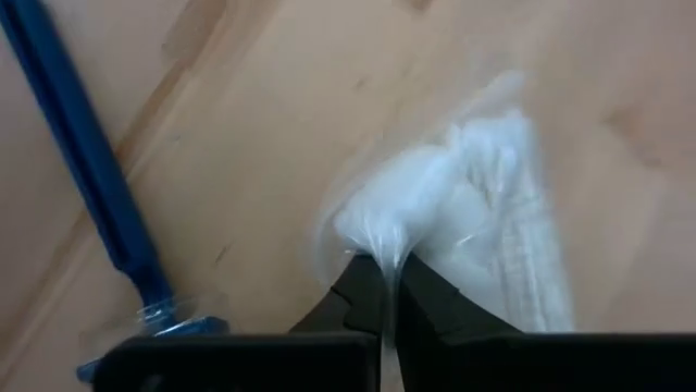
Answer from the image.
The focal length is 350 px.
Query: Checking: how far is the surface at (x=413, y=29) from my camera right now? Answer in a sentence.
Result: It's roughly 5 inches from the lens.
Query: From where the camera sits, does the surface at (x=639, y=319) lie nearer than the surface at (x=296, y=274)?
Result: no
Query: Say which is more distant from the camera: the surface at (x=570, y=57) or the surface at (x=234, y=332). Tell me briefly.
Result: The surface at (x=570, y=57).
Query: What's the range from the camera to the surface at (x=303, y=183)? Tell me briefly.
Result: 5 inches from the camera.
Query: How far would I have to move to get from the surface at (x=303, y=183) to the surface at (x=570, y=57) in a straight line? Tell me briefly.
Result: About 5 inches.
Query: What is the distance between the camera and the surface at (x=497, y=236)? Tell me briefly.
Result: Roughly 5 inches.
Query: Estimate the distance that separates the surface at (x=296, y=274) and the surface at (x=234, y=332). Tell me briefly.
Result: About 1 inch apart.
